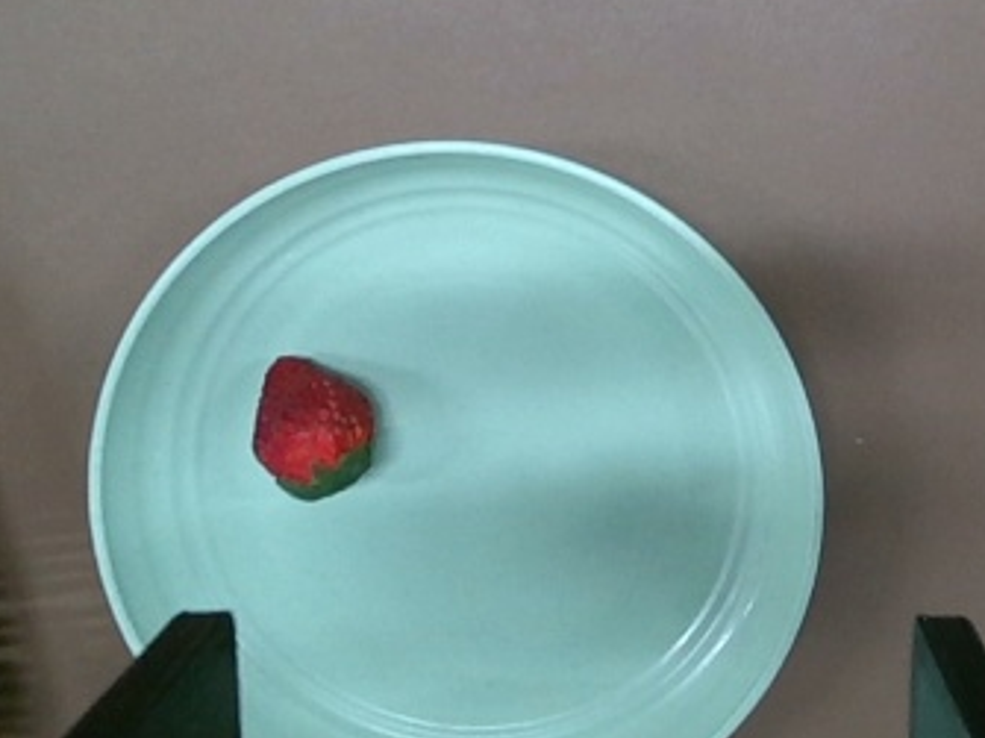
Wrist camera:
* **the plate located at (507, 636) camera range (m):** 0.332
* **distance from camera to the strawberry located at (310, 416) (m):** 0.301
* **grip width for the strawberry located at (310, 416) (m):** 0.031
